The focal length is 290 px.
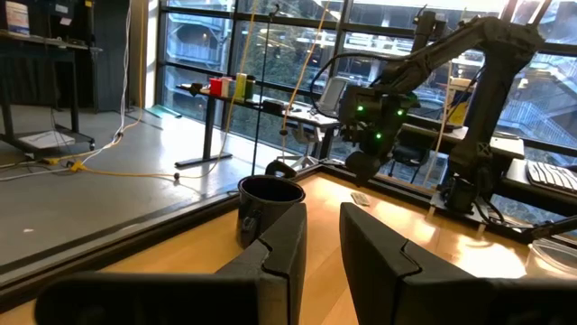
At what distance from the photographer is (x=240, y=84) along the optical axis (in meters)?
2.263

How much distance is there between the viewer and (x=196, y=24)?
378.8 cm

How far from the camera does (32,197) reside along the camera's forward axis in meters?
1.891

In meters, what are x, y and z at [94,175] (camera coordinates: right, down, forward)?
(-1.583, 0.084, 2.327)

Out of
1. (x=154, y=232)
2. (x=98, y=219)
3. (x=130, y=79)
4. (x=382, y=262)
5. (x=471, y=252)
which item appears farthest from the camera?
(x=130, y=79)

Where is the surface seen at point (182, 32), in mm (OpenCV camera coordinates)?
(-1461, -1788, 3903)

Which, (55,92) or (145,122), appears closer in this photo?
(55,92)

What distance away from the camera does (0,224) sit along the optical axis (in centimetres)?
161.1

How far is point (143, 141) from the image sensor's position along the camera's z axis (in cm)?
325.7

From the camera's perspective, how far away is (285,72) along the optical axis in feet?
11.309

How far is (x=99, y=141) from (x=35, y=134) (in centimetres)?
49.7

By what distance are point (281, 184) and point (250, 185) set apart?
2.04 inches

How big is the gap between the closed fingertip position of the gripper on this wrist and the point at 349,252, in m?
0.022

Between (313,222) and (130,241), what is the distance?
0.308 m

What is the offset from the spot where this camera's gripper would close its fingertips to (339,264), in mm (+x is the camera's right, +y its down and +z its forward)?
(63, 131, 332)

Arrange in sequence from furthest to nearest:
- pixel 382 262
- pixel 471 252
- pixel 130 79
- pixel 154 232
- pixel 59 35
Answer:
pixel 130 79 → pixel 59 35 → pixel 471 252 → pixel 154 232 → pixel 382 262

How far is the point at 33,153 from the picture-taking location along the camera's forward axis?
2330mm

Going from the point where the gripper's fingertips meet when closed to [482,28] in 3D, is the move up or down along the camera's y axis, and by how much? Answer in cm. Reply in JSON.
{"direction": "up", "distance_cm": 27.5}

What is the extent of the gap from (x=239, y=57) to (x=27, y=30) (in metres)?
2.003

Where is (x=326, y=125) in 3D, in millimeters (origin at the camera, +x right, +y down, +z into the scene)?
(253, -277, 2070)

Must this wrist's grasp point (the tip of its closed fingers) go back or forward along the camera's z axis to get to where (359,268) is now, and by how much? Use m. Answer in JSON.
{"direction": "back", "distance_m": 0.028}

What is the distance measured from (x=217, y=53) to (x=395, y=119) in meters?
3.621

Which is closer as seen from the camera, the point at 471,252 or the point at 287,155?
the point at 471,252

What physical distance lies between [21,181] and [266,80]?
2488 millimetres

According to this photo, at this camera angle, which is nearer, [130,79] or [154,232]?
[154,232]

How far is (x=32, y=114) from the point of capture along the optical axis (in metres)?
3.129

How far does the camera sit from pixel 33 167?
2.262 m
